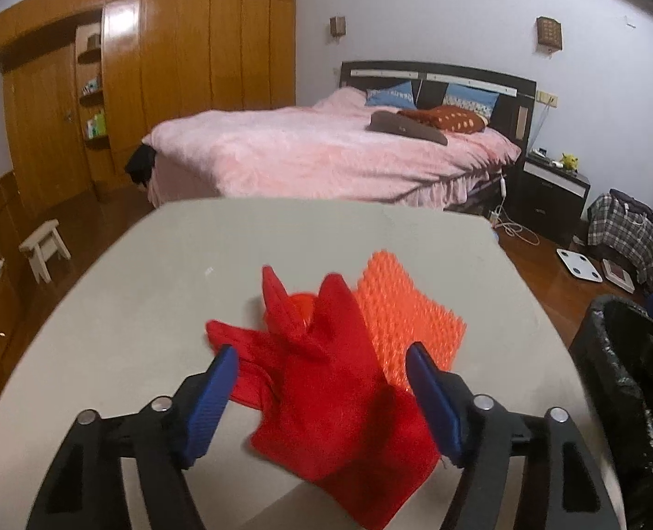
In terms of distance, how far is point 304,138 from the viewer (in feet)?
2.323

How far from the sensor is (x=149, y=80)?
75.97 inches

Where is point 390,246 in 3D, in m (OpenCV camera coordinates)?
(0.077, -0.022, 0.339)

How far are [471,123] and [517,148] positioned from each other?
477 mm

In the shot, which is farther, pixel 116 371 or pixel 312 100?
pixel 312 100

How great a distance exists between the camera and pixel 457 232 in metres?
0.384

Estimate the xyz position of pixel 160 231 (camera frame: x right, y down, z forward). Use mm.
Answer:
(-251, -53, 375)

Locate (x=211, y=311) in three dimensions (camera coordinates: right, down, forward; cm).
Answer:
(-10.5, 4.2, 24.2)

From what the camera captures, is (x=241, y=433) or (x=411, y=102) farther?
(x=411, y=102)

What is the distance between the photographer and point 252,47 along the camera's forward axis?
245.6cm

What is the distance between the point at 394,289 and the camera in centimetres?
20.0

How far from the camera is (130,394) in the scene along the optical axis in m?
0.162

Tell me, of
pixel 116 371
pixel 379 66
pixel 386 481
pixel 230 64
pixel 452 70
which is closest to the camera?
pixel 386 481

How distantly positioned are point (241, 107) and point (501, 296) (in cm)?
333.6

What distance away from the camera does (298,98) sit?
10.380ft

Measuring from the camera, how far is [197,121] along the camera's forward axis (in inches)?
53.09

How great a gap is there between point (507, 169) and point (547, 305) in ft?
3.180

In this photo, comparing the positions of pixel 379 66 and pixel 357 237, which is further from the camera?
pixel 379 66

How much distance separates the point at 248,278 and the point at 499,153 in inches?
64.09

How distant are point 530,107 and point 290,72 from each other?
2.759m

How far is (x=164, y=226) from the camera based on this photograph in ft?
1.268

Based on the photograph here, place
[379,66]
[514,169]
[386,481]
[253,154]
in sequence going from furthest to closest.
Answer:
[379,66] → [514,169] → [253,154] → [386,481]

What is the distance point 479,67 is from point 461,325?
2.351m
